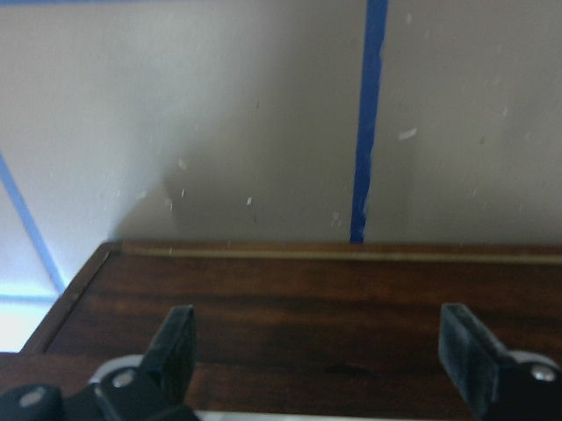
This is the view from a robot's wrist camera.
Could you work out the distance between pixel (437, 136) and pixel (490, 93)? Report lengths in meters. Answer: ~0.034 meters
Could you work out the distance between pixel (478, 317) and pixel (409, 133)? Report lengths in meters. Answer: ~0.108 meters
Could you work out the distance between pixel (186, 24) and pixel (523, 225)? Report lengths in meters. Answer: ~0.232 meters
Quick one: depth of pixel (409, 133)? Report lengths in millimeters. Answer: ~231 millimeters
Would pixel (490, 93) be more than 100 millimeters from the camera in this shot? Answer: yes
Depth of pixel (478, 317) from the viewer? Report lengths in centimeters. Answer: ~22.4 centimeters
